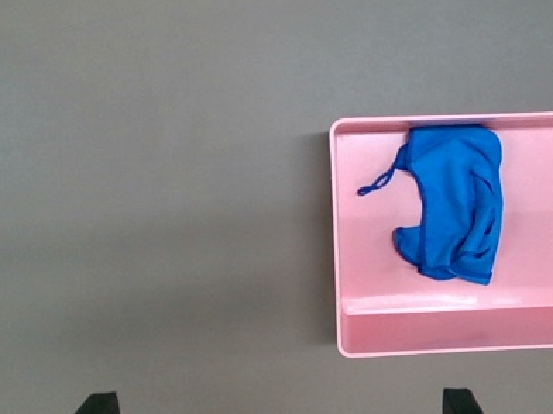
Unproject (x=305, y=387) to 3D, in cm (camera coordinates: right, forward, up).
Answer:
(3.6, 67.2, -22.3)

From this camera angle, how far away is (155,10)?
617 millimetres

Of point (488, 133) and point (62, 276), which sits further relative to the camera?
point (62, 276)

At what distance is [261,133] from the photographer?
24.79 inches

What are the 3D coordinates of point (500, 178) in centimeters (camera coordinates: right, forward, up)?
(26.1, 61.9, 3.4)

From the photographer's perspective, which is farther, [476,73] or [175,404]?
[175,404]

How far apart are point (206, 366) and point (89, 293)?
0.166m

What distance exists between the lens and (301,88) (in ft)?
2.032

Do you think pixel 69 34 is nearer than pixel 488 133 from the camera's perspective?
No

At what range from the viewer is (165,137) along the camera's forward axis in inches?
25.12

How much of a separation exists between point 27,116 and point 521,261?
1.975 feet

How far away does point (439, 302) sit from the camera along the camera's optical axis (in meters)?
0.647

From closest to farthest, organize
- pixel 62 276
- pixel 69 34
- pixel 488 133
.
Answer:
pixel 488 133, pixel 69 34, pixel 62 276

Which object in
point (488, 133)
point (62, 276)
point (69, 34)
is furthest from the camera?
point (62, 276)

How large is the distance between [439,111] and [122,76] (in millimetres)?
364

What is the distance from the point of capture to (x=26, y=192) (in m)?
0.658

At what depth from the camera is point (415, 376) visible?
26.01 inches

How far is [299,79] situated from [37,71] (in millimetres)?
298

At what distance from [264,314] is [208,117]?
0.796 feet

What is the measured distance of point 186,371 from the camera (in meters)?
0.679

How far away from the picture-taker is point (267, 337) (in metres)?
0.666

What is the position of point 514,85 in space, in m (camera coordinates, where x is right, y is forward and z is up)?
(0.272, 0.602, 0.140)

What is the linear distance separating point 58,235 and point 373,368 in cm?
40.9
